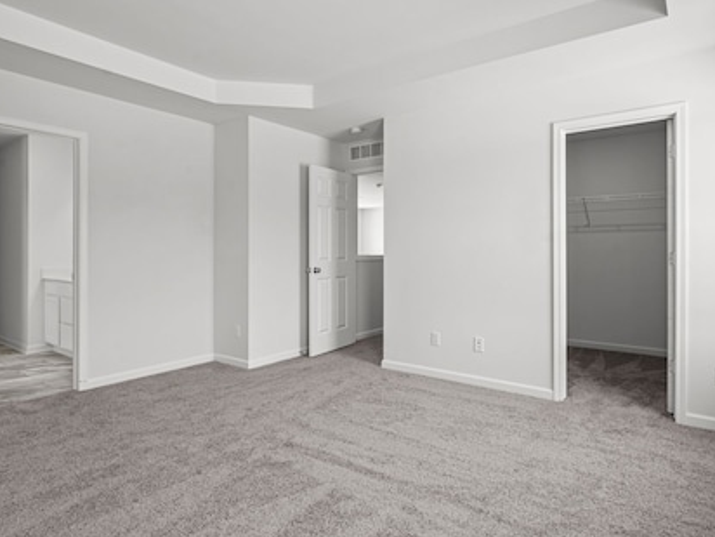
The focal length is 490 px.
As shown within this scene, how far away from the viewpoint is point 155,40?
11.4 feet

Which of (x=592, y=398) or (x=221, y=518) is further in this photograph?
(x=592, y=398)

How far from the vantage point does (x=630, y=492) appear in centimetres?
225

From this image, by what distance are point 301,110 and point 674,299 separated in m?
3.31

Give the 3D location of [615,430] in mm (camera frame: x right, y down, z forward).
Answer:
(1604, 998, 3017)

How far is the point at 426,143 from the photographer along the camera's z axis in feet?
14.0

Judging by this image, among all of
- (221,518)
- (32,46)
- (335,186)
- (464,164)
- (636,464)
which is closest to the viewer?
(221,518)

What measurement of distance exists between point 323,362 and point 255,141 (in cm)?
226

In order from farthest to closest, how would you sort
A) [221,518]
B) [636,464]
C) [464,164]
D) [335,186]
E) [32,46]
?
[335,186] → [464,164] → [32,46] → [636,464] → [221,518]

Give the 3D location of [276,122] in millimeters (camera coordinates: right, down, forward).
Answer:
(-794, -1459, 4899)

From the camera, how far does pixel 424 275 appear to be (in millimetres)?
4336

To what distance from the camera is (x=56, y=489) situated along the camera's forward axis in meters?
2.38

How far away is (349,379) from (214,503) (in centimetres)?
212

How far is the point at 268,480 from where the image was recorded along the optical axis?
95.4 inches

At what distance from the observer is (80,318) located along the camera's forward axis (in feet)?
13.4

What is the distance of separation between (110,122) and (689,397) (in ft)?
15.7

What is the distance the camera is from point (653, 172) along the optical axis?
513 centimetres

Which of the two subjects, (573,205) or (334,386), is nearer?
(334,386)

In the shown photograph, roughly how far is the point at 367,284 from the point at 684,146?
3.99 meters

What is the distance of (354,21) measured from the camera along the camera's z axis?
3173 millimetres

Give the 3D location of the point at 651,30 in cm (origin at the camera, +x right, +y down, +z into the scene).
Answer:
(172, -139, 278)

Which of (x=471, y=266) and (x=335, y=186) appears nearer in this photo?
(x=471, y=266)

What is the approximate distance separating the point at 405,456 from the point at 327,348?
278cm
